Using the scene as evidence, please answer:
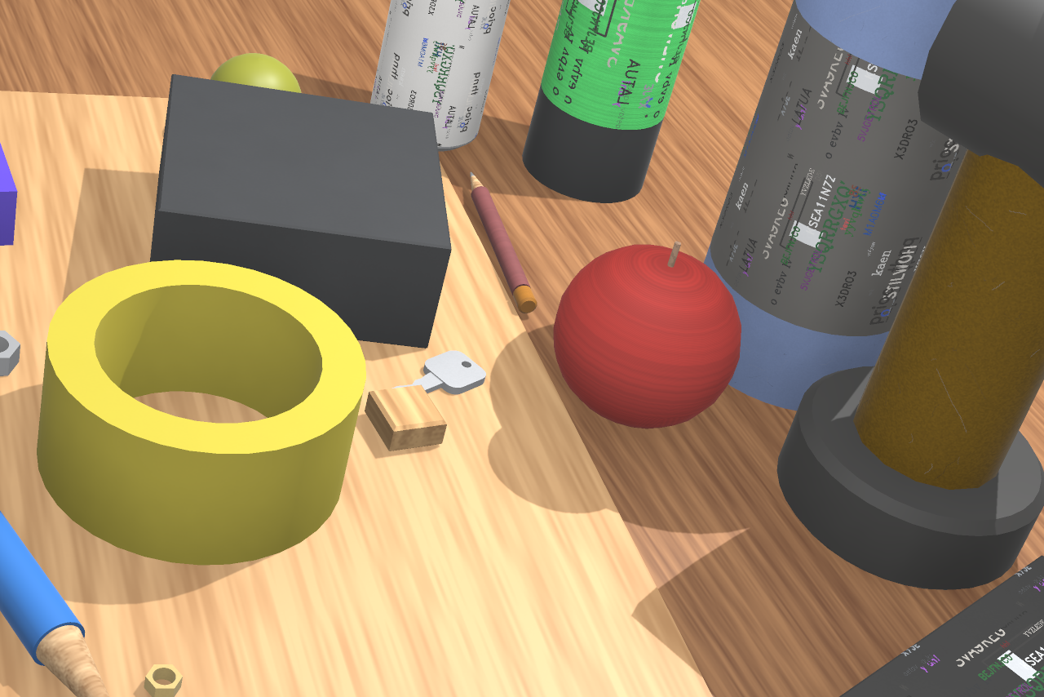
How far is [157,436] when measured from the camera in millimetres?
561

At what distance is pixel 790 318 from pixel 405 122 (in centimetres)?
18.1

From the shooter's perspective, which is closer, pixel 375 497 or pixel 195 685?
pixel 195 685

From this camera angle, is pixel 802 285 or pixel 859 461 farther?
pixel 802 285

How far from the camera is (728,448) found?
70.9cm

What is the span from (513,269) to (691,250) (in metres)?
0.105

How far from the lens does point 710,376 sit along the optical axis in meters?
0.671

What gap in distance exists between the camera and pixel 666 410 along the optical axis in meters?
0.673

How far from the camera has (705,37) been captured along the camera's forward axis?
1.021 meters

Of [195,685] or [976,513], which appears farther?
[976,513]

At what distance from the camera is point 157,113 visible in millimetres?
813

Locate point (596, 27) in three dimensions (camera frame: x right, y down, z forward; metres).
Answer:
(0.033, -0.142, 0.794)

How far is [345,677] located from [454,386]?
6.28 inches

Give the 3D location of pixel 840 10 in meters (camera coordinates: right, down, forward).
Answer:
(0.116, -0.123, 0.655)

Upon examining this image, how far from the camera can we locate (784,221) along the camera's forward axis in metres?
0.700

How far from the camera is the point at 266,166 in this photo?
2.302ft

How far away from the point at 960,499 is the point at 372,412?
218mm
